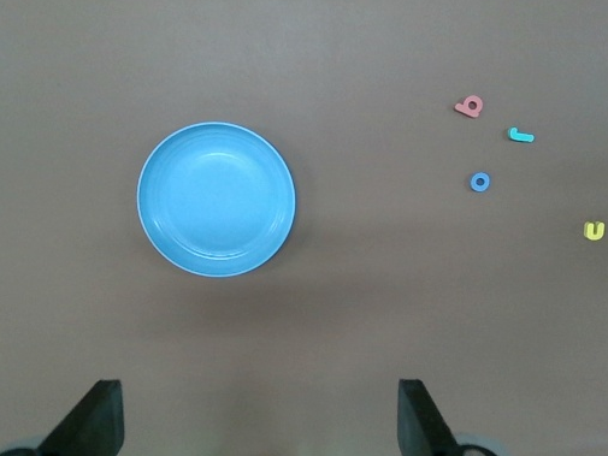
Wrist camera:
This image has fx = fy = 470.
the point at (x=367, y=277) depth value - 641mm
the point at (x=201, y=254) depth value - 616mm
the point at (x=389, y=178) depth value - 611mm
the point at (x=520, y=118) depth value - 602mm
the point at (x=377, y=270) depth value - 640mm
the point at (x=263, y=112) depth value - 583mm
